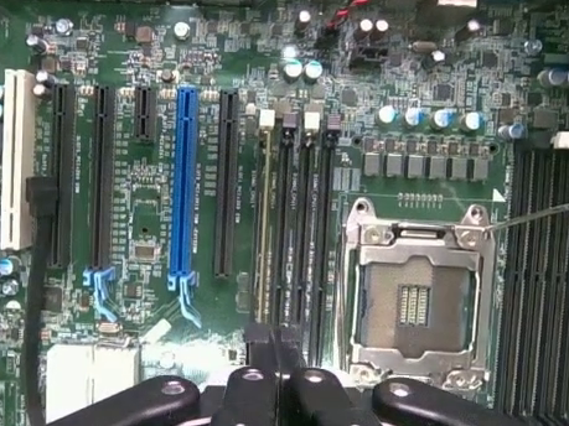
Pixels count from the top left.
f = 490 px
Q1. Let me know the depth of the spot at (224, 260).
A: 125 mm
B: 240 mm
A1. B: 240 mm

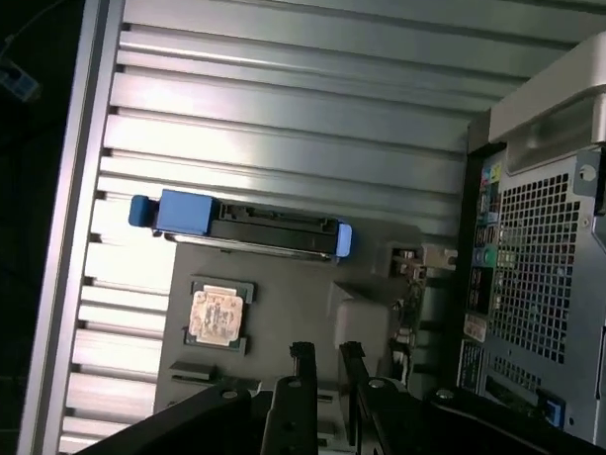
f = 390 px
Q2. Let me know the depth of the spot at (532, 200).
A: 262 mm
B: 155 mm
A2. A: 262 mm

